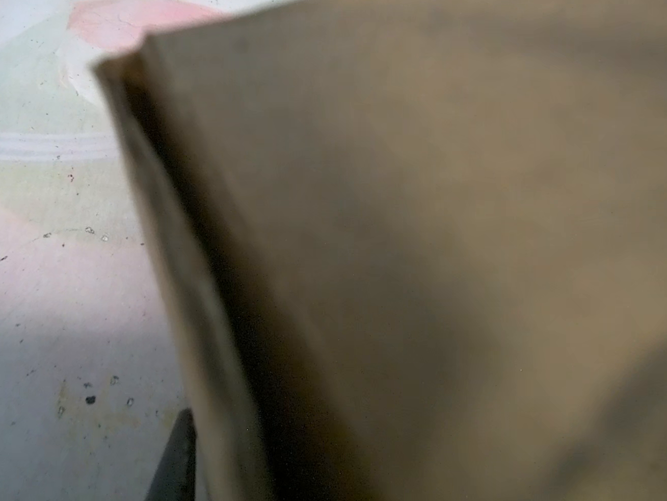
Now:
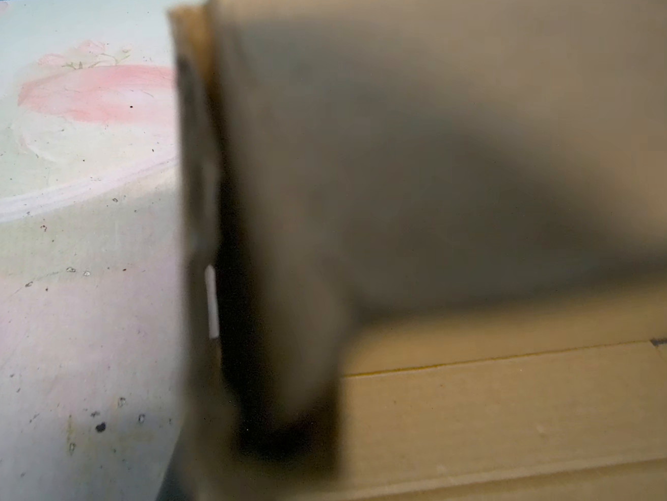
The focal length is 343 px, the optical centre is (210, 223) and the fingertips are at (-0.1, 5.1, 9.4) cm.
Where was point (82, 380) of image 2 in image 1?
[81, 348]
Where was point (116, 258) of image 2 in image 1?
[136, 230]
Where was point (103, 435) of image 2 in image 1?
[91, 408]
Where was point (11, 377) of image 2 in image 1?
[16, 326]
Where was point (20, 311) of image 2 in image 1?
[35, 261]
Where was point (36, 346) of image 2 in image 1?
[44, 302]
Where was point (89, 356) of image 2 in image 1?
[92, 325]
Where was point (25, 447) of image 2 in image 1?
[19, 398]
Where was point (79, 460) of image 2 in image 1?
[65, 425]
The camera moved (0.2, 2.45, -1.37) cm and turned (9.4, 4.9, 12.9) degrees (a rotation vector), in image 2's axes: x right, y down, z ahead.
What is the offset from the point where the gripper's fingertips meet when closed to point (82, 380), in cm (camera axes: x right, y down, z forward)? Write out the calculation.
In image 1: (81, 348)
Lens distortion: small
Without the rotation = (81, 348) rotated by (-9.4, -4.9, -12.9) degrees = (76, 456)
Shift in y = 456 - 380 = 76 px
Pixels from centre = 456 - 223 = 233 px
Depth = (focal length * move down - pixels from centre * move ahead) / shift = (343 * 2.45 - 233 * (-1.37)) / 76 = (840.35 - (-319.21)) / 76 = 1159.56 / 76 = 15.3 cm
Right of the camera: about -5.7 cm
Down from the camera: about 6.5 cm
Offset = (right, down, depth) - fingertips = (-5.7, 6.5, 15.3) - (-0.1, 5.1, 9.4) = (-5.6, 1.4, 5.9) cm
Would the fingertips close on that exact spot? no
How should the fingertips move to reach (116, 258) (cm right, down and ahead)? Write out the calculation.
In image 1: (136, 230)
Lens distortion: small
Without the rotation = (136, 230) rotated by (-9.4, -4.9, -12.9) degrees = (113, 308)
Shift in y = 308 - 258 = 50 px
Pixels from centre = 308 - 223 = 85 px
Depth = (focal length * move down - pixels from centre * move ahead) / shift = (343 * 2.45 - 85 * (-1.37)) / 50 = (840.35 - (-116.45)) / 50 = 956.8 / 50 = 19.1 cm
Right of the camera: about -5.2 cm
Down from the camera: about 1.8 cm
Offset = (right, down, depth) - fingertips = (-5.2, 1.8, 19.1) - (-0.1, 5.1, 9.4) = (-5.1, -3.3, 9.7) cm
Would the fingertips close on that exact spot? no
